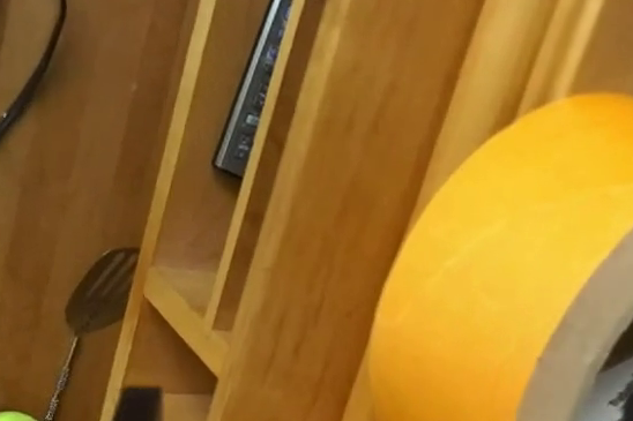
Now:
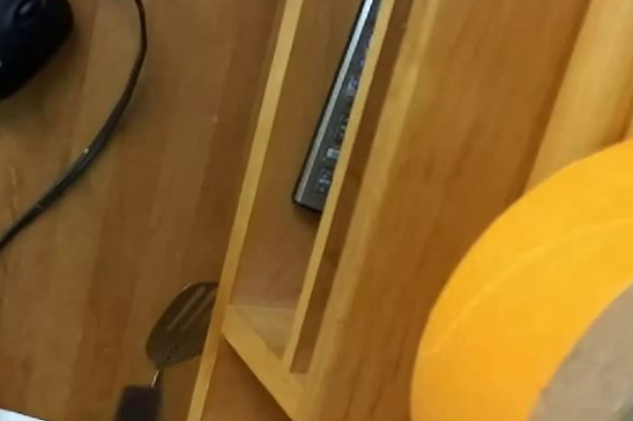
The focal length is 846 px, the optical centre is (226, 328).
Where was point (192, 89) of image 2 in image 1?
[110, 56]
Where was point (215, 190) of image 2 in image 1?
[133, 158]
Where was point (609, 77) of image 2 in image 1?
[510, 42]
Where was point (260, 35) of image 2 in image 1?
[178, 4]
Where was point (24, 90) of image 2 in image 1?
out of view
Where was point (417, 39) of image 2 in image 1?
[339, 4]
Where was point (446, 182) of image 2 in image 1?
[364, 138]
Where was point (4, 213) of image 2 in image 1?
out of view
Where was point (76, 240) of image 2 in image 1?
out of view
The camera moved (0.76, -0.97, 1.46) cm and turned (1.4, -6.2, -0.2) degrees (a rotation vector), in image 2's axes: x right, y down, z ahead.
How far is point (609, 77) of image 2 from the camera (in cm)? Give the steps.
Match in image 1: (510, 42)
Lens distortion: small
With the camera's turn undone = (510, 42) rotated by (-1.4, 6.2, 0.2) degrees = (614, 54)
Shift in y = 54 - 77 = -23 px
Pixels from centre = 54 - 328 = -274 px
Depth = (focal length * move down - pixels from centre * move ahead) / shift = (846 * (-0.97) - (-274) * 1.46) / (-23) = (-820.62 - (-400.04)) / (-23) = -420.58 / (-23) = 18.3 cm
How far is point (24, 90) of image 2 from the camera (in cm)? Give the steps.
Match in image 1: out of view, so can't triangulate
Depth ~ 53.5 cm
